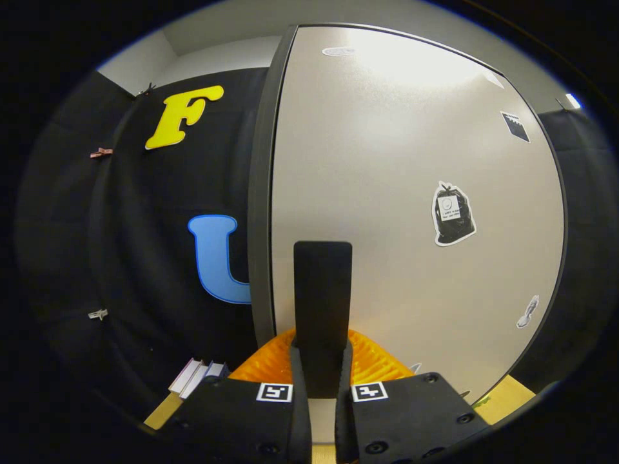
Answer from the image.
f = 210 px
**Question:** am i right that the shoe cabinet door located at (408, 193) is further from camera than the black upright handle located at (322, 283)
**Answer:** yes

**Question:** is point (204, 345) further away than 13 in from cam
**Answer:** yes

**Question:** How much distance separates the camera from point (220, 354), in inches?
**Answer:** 23.0 in

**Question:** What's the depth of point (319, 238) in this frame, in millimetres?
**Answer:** 139 mm

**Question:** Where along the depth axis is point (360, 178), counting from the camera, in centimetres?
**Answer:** 13.6 cm

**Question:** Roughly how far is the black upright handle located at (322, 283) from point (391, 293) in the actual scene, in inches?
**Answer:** 2.6 in

